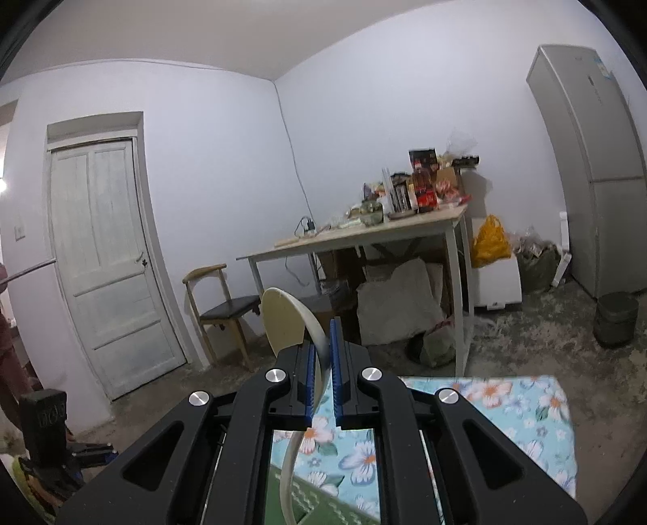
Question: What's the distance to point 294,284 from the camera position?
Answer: Somewhere near 7.7 ft.

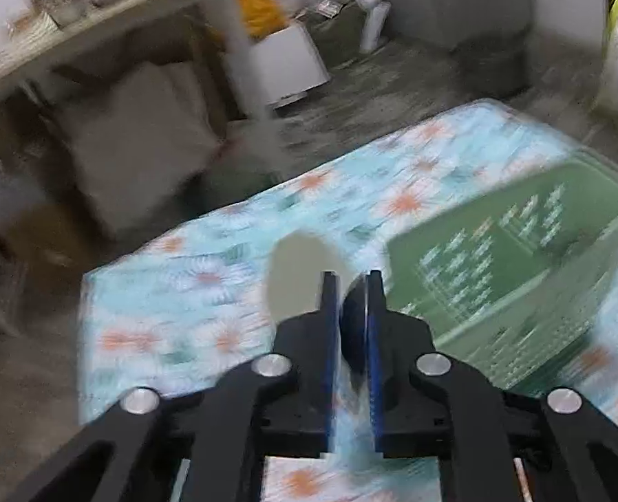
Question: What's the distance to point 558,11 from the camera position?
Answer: Somewhere near 5.3 ft.

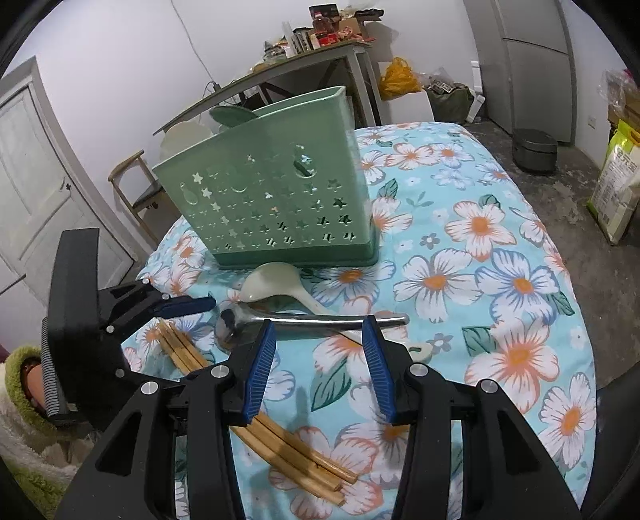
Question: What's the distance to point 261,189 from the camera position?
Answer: Somewhere near 0.6 ft.

